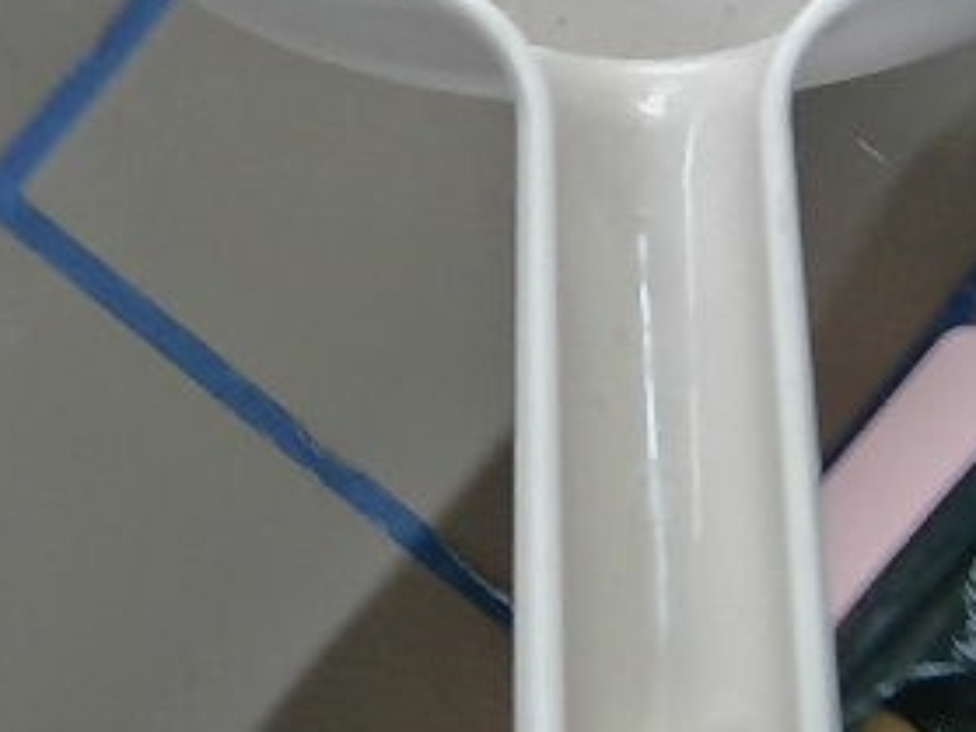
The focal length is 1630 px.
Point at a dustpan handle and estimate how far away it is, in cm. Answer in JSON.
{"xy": [669, 562], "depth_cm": 15.5}
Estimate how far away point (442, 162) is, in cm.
45.4
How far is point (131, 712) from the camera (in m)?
0.46
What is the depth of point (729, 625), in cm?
15.2
